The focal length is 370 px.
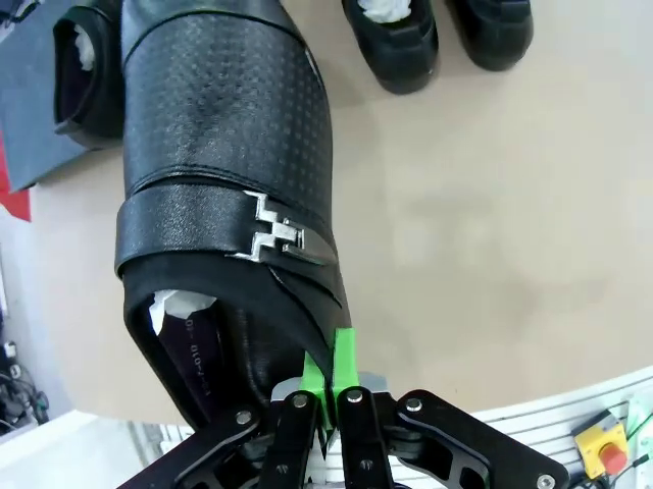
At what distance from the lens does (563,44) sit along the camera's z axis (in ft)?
0.990

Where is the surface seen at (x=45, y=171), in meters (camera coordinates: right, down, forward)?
(-0.379, -0.105, 0.382)

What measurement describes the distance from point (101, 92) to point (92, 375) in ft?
1.378

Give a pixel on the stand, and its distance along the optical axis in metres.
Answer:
(31, 113), 0.363 metres

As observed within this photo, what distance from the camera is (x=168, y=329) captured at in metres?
0.137

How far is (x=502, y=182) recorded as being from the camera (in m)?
0.329

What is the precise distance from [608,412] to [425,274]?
0.421 m

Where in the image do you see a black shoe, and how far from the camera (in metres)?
(225, 153), 0.125 metres

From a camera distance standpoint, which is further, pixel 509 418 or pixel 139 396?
pixel 509 418

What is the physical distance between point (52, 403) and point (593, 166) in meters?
2.722

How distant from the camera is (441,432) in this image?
0.092m

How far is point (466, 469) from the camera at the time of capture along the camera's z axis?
0.286ft

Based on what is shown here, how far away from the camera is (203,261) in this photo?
0.114 meters

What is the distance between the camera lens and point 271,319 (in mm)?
119

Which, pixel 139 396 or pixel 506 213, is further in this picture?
pixel 139 396

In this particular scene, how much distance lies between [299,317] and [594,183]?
34.7 cm

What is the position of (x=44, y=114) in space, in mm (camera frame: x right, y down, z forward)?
(-376, -179, 360)

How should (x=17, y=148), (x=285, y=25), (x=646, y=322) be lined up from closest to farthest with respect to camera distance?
(x=285, y=25) → (x=646, y=322) → (x=17, y=148)

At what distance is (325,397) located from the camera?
4.77 inches
